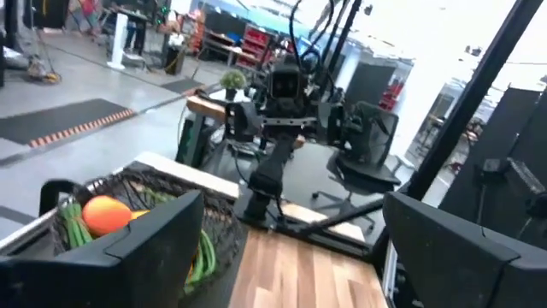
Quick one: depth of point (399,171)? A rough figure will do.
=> 103 inches.
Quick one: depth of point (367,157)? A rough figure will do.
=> 102 inches.
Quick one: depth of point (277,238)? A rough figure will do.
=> 29 inches.
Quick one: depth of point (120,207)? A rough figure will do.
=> 19 inches.
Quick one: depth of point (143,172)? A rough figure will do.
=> 30 inches.
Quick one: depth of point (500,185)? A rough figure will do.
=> 29 inches.
